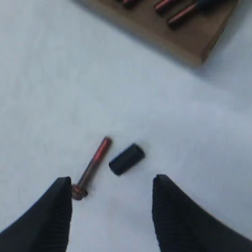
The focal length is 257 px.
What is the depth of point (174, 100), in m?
0.250
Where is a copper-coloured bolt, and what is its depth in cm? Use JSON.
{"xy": [92, 167], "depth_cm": 26.9}
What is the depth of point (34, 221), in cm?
7.7
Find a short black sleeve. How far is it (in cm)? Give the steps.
Pixel: (126, 159)
Opposite edges: (111, 171), (141, 148)
Span in pixels = sqrt((141 - 111)**2 + (171 - 148)**2) = 38 px
Actual span ~ 3.8 cm
Distance = focal length * actual span / span in pixels = 257 * 3.8 / 38 = 25.7 cm
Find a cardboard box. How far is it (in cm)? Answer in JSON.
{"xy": [186, 39], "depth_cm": 23.8}
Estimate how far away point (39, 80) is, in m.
0.277
